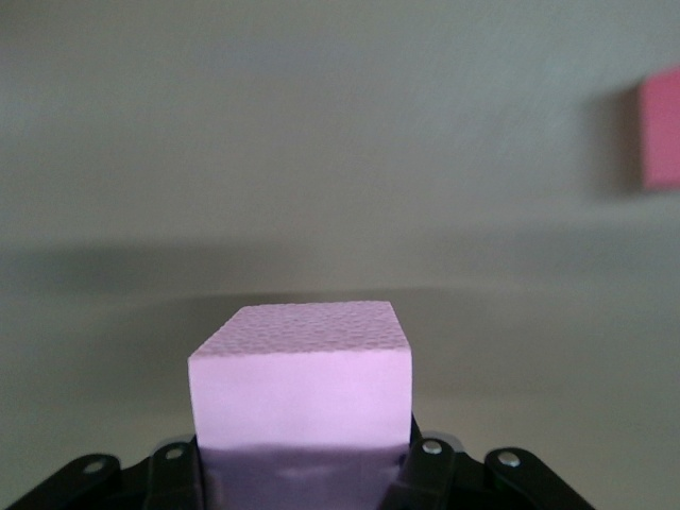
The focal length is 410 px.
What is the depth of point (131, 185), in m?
0.226
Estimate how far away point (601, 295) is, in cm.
24.6
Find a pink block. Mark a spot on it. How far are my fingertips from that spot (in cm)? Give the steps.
Where the fingertips would meet: pixel (315, 406), depth ≈ 16.4 cm
Pink block: pixel (301, 387), depth ≈ 11.2 cm
Ahead = object depth - fingertip depth = 11.2 - 16.4 = -5.2 cm
Right of the fingertips ≈ -0.1 cm
Down from the fingertips ≈ -2.4 cm
Distance = √(ahead² + right² + down²) = √((-5.2)² + (-0.1)² + (-2.4)²) = 5.7 cm
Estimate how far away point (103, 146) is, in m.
0.222
